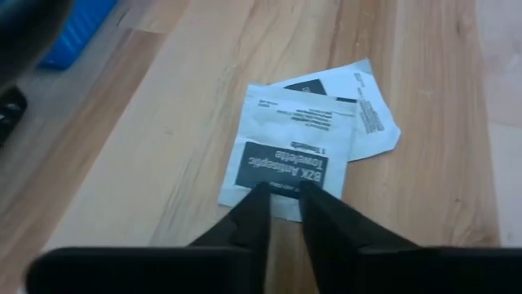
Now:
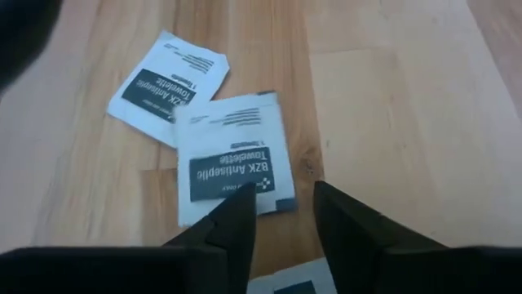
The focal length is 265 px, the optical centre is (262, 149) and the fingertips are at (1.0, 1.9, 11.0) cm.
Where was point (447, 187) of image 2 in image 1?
out of view
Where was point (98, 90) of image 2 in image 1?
[240, 94]
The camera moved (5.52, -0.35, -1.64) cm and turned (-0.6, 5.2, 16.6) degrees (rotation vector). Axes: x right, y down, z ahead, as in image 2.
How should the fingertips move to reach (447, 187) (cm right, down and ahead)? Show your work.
Match in image 1: out of view, so can't triangulate
Depth by eye ≈ 10.4 cm
Right of the camera = (x - centre x) · depth / focal length = (447 - 262) · 10.4 / 265 = 7.3 cm
Down from the camera = (y - centre y) · depth / focal length = (187 - 149) · 10.4 / 265 = 1.5 cm
Offset = (right, down, depth) - fingertips = (7.3, 1.5, 10.4) - (1.0, 1.9, 11.0) = (6.3, -0.4, -0.6) cm
Between the fingers? no
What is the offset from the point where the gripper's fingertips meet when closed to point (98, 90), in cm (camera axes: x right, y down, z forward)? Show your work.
Match in image 1: (240, 94)
Lens distortion: small
With the camera's turn undone = (240, 94) rotated by (0.6, -5.2, -16.6) degrees = (200, 103)
Shift in x = 200 - 98 = 102 px
Pixels from centre = 200 - 262 = -62 px
Depth = (focal length · move right - pixels from centre · move ahead) / shift = (265 · 5.52 - (-62) · (-1.64)) / 102 = (1462.8 - 101.68) / 102 = 1361.12 / 102 = 13.3 cm
Right of the camera = (x - centre x) · depth / focal length = (98 - 262) · 13.3 / 265 = -8.2 cm
Down from the camera = (y - centre y) · depth / focal length = (90 - 149) · 13.3 / 265 = -3.0 cm
Offset = (right, down, depth) - fingertips = (-8.2, -3.0, 13.3) - (1.0, 1.9, 11.0) = (-9.2, -4.9, 2.3) cm
Between the fingers? no
